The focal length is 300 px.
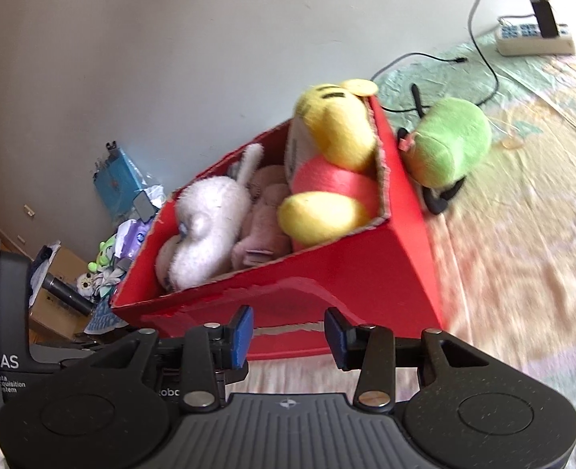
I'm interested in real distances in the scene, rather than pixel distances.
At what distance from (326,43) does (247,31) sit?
176 mm

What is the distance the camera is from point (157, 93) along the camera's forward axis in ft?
2.254

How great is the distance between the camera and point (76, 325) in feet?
3.034

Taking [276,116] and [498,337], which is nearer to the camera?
[498,337]

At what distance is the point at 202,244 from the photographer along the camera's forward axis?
0.775ft

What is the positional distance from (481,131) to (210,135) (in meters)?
0.696

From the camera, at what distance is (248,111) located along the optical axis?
0.704 m

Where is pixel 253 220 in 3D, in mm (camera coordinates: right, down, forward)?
(-29, -12, 251)

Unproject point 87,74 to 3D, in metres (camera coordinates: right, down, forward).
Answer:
(-0.591, -0.473, 0.641)

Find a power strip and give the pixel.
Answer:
[537, 39]

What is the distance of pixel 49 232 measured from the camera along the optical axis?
134.5 cm

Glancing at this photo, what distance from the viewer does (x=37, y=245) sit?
5.009ft

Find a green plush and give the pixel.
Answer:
(448, 143)

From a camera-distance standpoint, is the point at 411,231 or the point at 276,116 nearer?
the point at 411,231

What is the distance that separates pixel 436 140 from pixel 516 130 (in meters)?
0.156

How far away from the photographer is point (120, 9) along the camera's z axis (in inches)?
19.50

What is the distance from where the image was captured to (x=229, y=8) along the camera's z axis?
0.506 meters

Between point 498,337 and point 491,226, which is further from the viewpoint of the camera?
point 491,226

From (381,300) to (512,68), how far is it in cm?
45.8
